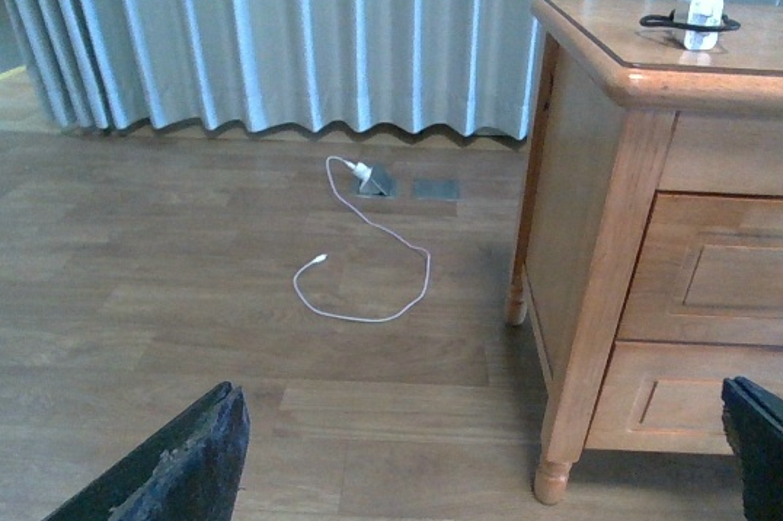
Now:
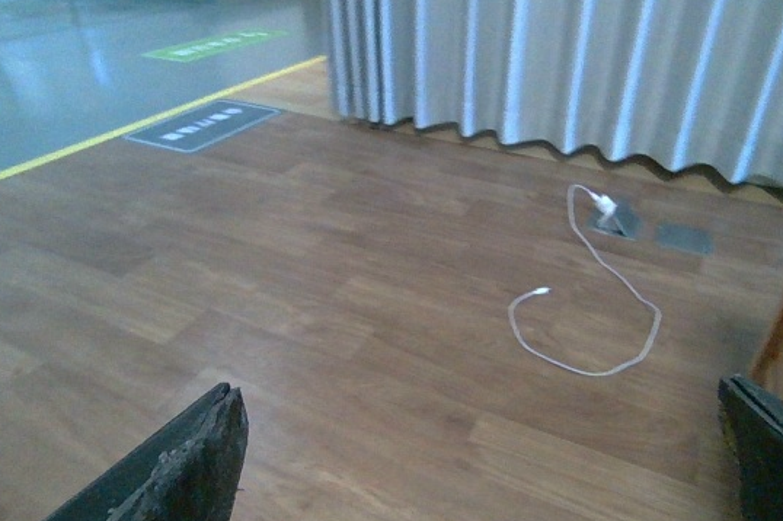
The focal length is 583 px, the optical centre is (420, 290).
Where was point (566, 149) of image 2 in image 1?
[315, 127]
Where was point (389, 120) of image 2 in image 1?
[121, 123]
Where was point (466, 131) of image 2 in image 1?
[211, 124]
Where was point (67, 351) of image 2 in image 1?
out of view
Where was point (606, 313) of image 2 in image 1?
[383, 265]
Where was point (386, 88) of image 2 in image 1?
[109, 90]
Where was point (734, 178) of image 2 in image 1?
[466, 132]
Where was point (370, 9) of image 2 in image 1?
[68, 3]
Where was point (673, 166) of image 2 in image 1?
[414, 129]
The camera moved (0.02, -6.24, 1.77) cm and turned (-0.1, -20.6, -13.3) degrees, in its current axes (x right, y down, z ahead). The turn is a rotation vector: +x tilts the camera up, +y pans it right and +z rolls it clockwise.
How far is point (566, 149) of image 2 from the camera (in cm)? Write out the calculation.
Same point in image 1: (315, 127)
Lens distortion: small
Without the rotation = (315, 127) rotated by (0.1, 20.6, 13.3) degrees = (566, 129)
Disparity in y = 129 - 149 = -20 px
Pixels from centre = 129 - 290 = -161 px
Depth = (focal length × move down - pixels from centre × move ahead) / disparity = (583 × (-6.24) - (-161) × 1.77) / (-20) = (-3637.92 - (-284.97)) / (-20) = -3352.95 / (-20) = 167.6 cm
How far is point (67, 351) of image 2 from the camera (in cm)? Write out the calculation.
Same point in image 1: out of view, so can't triangulate
Estimated depth ≈ 98.9 cm
